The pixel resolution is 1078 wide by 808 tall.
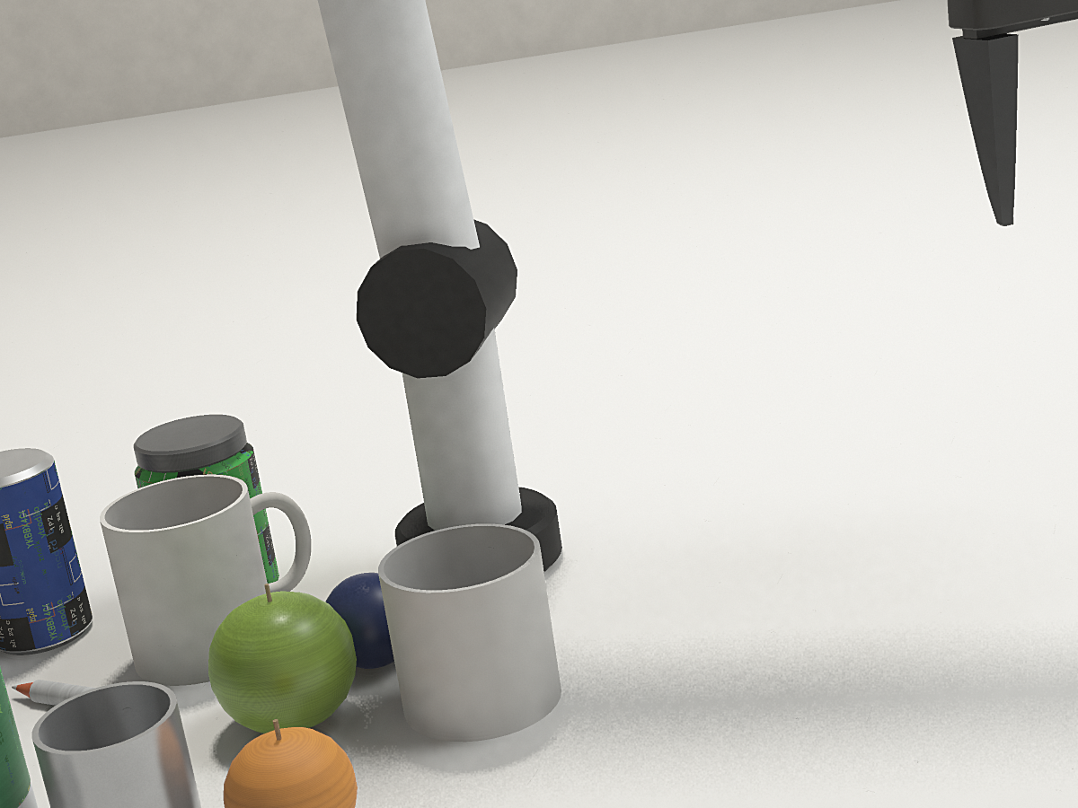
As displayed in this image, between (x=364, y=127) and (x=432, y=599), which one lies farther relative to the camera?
(x=364, y=127)

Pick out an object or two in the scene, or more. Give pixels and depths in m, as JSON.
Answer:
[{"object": "mug", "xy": [189, 566], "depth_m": 0.967}]

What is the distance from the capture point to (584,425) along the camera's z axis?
1.342m

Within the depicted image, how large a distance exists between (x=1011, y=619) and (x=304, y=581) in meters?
0.466

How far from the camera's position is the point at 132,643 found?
39.44 inches

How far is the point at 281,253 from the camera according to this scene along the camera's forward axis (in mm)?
2155

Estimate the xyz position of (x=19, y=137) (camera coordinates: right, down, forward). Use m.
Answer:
(-1.206, -0.618, 3.801)

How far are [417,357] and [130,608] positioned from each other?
230 millimetres

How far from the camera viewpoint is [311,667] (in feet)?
2.890

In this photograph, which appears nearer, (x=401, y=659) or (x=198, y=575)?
(x=401, y=659)

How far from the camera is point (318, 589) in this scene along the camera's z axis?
43.27 inches

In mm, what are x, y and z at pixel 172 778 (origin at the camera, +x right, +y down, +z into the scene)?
(-172, 176, 767)

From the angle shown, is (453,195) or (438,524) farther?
(438,524)

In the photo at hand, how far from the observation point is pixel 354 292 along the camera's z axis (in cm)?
189.3

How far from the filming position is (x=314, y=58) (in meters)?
3.883

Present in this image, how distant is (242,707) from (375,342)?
249 millimetres

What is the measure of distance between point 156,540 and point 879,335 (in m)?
0.743

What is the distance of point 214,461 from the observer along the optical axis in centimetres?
105.2
